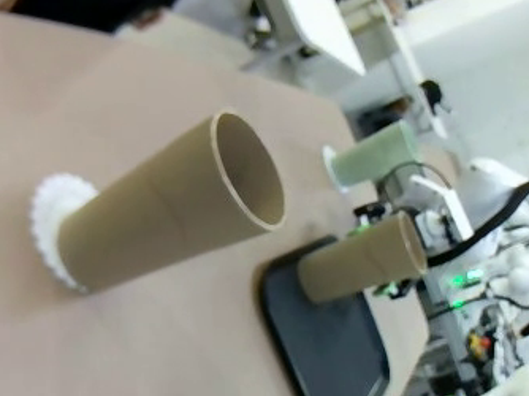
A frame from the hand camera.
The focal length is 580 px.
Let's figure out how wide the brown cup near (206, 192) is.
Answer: 70 mm
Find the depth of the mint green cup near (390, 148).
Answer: 1015 mm
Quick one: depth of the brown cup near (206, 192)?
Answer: 337 mm
